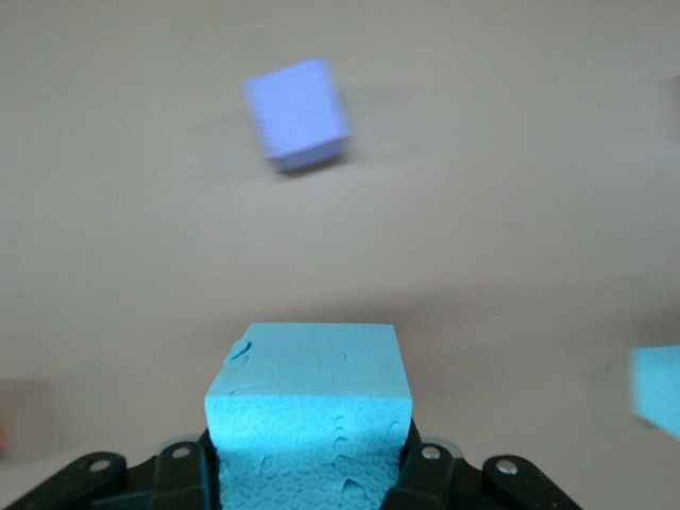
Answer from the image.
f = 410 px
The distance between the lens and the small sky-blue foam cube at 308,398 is 118 millimeters.
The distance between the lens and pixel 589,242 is 366 millimeters.
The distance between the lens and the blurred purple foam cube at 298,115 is 289 millimeters.
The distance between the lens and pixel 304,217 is 354 millimeters.
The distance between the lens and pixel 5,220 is 345 millimeters.
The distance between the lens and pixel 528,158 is 359 millimeters.
